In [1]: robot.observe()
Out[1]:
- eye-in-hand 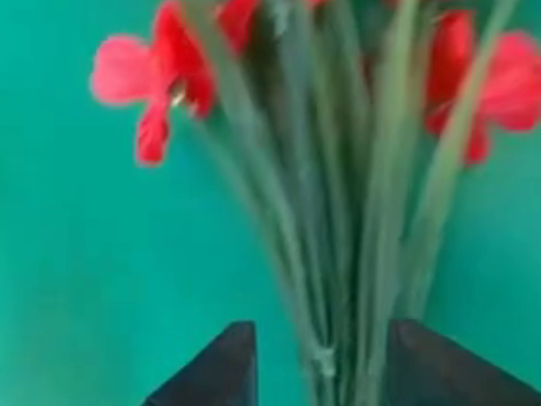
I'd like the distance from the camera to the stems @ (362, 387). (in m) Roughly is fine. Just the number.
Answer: 0.15
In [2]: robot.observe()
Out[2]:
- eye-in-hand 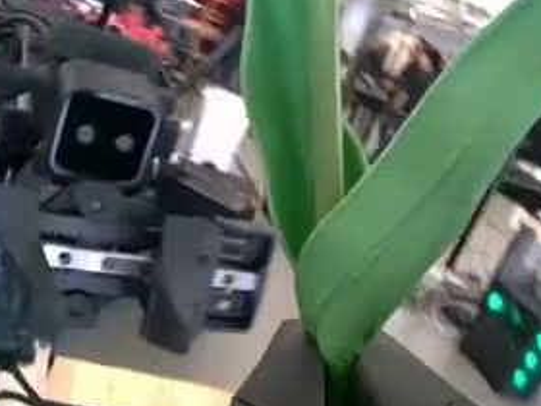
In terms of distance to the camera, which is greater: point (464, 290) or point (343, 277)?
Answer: point (464, 290)
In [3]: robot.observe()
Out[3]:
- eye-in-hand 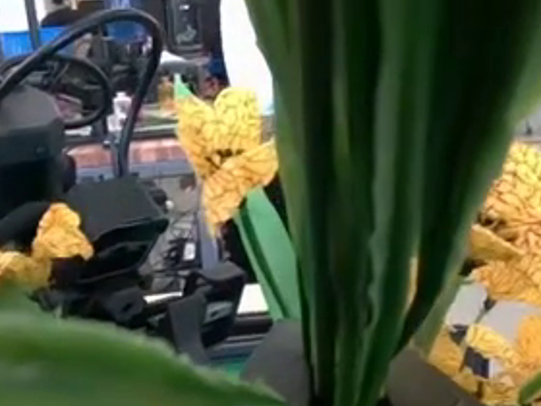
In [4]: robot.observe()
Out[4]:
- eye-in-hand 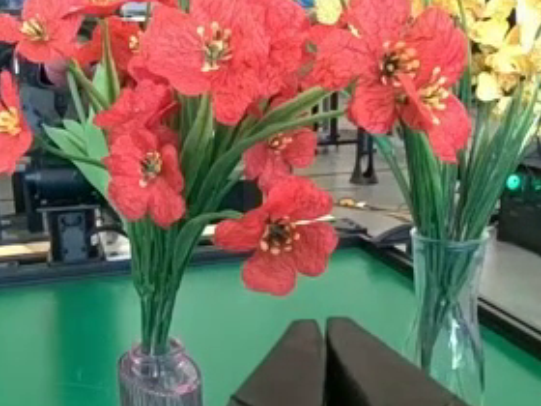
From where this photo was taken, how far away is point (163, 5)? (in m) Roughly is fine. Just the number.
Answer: 0.25
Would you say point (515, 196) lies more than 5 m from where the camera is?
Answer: No
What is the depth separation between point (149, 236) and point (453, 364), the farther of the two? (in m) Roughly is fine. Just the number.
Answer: 0.07
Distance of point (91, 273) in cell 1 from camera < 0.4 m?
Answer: Yes
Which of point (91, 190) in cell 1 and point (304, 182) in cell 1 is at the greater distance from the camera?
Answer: point (91, 190) in cell 1
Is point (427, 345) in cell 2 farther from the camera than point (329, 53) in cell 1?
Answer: Yes
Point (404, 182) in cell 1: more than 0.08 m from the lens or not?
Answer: Yes
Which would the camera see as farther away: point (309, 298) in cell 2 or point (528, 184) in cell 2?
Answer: point (528, 184) in cell 2
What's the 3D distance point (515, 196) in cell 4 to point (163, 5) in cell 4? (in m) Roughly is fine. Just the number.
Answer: 3.48
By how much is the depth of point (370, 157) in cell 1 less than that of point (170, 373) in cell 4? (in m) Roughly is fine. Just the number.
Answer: 0.20
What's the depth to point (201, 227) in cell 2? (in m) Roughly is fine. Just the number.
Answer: 0.29
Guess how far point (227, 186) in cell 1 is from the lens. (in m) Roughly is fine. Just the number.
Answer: 0.17
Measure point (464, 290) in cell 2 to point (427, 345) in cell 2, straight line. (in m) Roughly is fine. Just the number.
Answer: 0.71
